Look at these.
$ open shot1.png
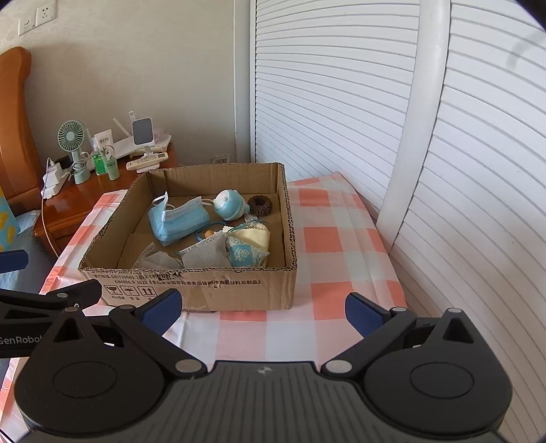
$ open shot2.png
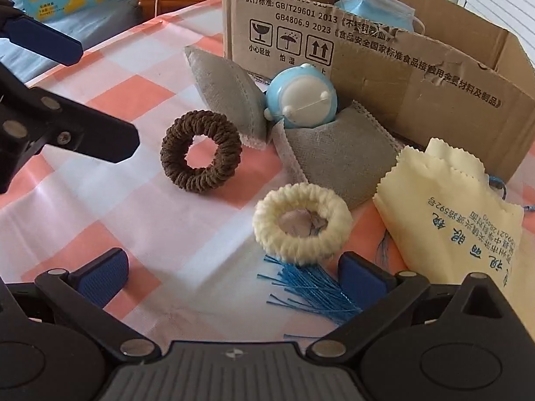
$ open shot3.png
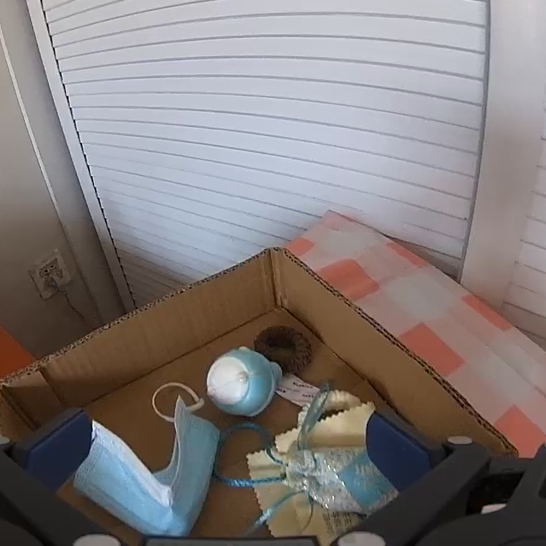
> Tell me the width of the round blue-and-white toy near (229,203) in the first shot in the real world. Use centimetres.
4.4 cm.
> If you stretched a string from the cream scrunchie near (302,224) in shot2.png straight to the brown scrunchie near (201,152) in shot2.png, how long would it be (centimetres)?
7.8 cm.
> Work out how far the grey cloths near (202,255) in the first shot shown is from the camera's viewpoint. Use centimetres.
30.0 cm.
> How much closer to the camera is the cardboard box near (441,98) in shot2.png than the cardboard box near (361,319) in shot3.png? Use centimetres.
11.7 cm.
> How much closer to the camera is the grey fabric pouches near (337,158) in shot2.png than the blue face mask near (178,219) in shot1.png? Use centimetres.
16.1 cm.
